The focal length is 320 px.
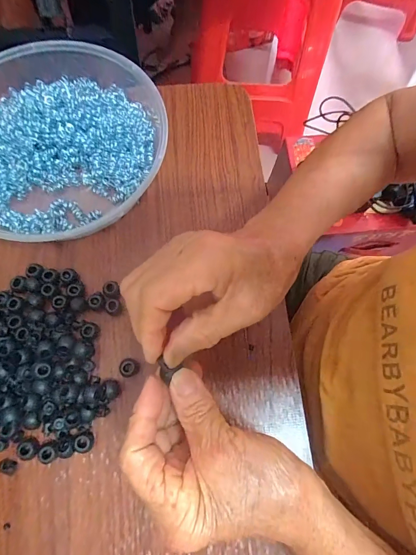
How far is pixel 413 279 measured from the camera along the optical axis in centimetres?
23.2

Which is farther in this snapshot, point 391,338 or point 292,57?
point 292,57

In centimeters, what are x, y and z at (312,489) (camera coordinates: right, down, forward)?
(5.5, 11.3, 17.3)

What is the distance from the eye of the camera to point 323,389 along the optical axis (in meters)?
0.289

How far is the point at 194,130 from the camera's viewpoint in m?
0.358

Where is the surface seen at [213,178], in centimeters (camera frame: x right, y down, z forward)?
(0.4, -10.5, 33.8)

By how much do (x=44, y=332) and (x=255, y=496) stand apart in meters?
0.200

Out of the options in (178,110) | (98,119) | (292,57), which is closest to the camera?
(98,119)

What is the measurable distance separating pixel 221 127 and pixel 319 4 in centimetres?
64.1

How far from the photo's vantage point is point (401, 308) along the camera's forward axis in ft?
0.769

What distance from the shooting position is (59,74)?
0.347 meters

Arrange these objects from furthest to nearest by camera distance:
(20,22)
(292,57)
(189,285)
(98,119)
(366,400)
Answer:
(292,57) → (20,22) → (98,119) → (366,400) → (189,285)

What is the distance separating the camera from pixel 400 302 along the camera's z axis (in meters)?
0.236

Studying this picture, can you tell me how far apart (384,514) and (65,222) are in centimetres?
35.7

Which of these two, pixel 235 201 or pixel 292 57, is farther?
pixel 292 57

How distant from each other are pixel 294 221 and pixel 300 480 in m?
0.157

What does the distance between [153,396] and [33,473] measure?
150 millimetres

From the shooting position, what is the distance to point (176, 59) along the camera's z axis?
1118 mm

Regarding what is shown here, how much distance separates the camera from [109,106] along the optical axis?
32.7 cm

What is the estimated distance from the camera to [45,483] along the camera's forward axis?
0.800 ft

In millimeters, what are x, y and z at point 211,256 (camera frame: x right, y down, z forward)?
(1, -11, 165)

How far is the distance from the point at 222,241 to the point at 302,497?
0.459ft

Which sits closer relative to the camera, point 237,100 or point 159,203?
point 159,203
